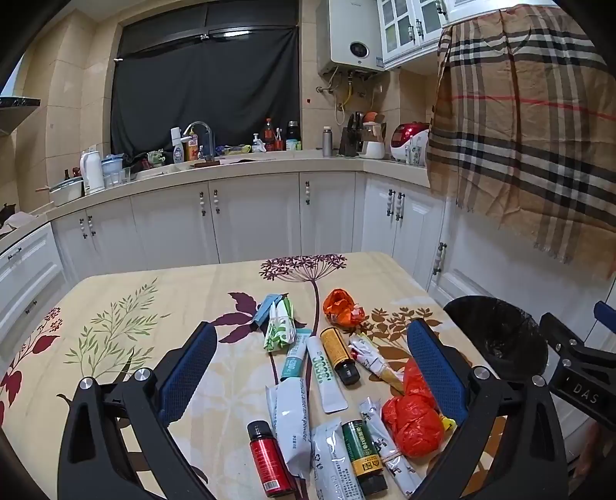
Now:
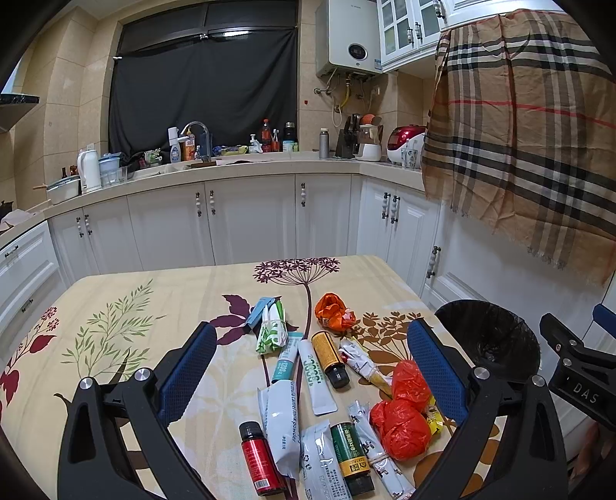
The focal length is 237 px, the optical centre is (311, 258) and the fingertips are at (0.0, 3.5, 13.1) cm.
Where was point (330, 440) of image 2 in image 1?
[342, 438]
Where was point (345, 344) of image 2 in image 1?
[354, 340]
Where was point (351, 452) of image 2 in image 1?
[363, 450]
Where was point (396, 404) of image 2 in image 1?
[408, 400]
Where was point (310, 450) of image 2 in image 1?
[322, 449]
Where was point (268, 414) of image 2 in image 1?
[277, 413]
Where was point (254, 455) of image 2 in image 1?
[263, 455]
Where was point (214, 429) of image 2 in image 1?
[221, 429]
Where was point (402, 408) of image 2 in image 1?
[415, 404]
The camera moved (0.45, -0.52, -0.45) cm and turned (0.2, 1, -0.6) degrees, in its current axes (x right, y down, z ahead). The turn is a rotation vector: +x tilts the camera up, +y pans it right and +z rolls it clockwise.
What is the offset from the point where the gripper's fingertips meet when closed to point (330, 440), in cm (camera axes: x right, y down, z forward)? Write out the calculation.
Same point in image 1: (342, 438)
Lens distortion: too large to triangulate
Depth ≈ 15.2 cm
Right of the camera ≈ 1.6 cm
Down from the camera ≈ 15.0 cm
Offset = (right, down, depth) − fingertips = (1.6, 15.0, 15.2) − (0.0, 3.5, 13.1) = (1.6, 11.5, 2.1) cm
If I closed now, would that point be between the fingertips? no
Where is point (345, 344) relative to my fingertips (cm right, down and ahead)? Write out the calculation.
Same point in image 1: (354, 340)
Lens distortion: small
Corrected for the turn = (354, 340) rotated by (-0.2, -1, 0.6) degrees = (349, 341)
Disparity in x = 349 − 345 = 4 px, too small to triangulate
Depth ≈ 26.6 cm
Right of the camera ≈ 4.0 cm
Down from the camera ≈ 10.2 cm
Offset = (right, down, depth) − fingertips = (4.0, 10.2, 26.6) − (0.0, 3.5, 13.1) = (4.0, 6.7, 13.5) cm
If I closed now, would that point be between the fingertips? no
